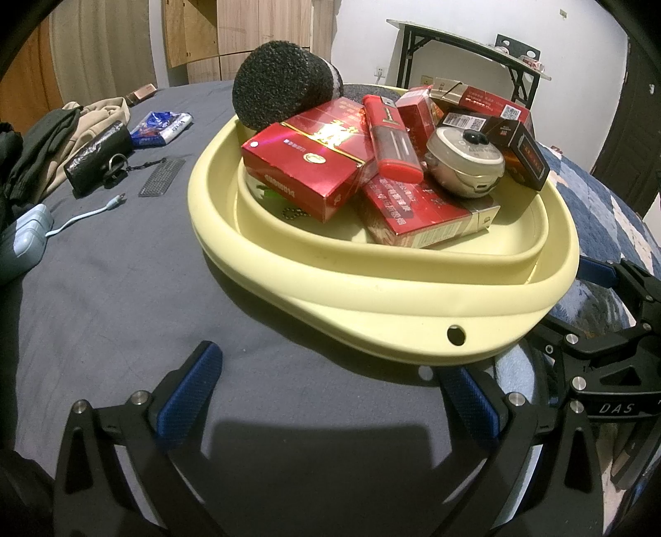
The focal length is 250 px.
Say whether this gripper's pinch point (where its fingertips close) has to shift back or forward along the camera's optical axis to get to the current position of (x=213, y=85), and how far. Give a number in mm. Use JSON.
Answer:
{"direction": "forward", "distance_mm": 169}

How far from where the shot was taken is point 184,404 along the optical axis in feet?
0.22

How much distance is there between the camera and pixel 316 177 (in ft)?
0.31

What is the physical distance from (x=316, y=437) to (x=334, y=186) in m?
0.10

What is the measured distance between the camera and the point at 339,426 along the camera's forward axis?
82 millimetres

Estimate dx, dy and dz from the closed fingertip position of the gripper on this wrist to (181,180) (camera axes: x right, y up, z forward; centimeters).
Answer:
(-10.7, 10.6, 2.5)

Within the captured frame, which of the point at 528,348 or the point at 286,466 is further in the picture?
the point at 528,348

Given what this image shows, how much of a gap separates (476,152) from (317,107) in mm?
88

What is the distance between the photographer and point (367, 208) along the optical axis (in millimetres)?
115

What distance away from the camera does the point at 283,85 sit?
0.10 m

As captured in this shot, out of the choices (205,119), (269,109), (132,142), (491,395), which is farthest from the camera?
(205,119)

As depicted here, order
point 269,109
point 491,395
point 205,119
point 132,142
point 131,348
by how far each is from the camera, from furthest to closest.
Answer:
point 205,119
point 132,142
point 269,109
point 131,348
point 491,395

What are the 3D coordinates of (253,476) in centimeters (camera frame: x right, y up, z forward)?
(-2.7, -7.4, 6.8)

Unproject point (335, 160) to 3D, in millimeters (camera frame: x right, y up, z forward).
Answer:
(4, 50, 100)

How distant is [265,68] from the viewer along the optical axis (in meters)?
0.10

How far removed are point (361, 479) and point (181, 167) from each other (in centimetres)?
22.6

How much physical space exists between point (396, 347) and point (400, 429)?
4.2cm

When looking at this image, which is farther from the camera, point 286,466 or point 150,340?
point 150,340

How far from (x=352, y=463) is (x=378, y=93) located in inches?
8.81

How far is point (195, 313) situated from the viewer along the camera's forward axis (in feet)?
0.34

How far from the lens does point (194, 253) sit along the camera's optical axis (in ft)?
0.40

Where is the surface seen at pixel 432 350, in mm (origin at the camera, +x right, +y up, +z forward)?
(31, -22, 67)

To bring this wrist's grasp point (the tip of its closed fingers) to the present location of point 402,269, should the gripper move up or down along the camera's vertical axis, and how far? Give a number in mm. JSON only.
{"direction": "up", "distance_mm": 37}

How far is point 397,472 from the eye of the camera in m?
0.07

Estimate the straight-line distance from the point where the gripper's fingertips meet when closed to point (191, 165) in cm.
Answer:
16.6

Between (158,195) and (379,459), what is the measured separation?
0.666 feet

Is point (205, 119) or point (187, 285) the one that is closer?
point (187, 285)
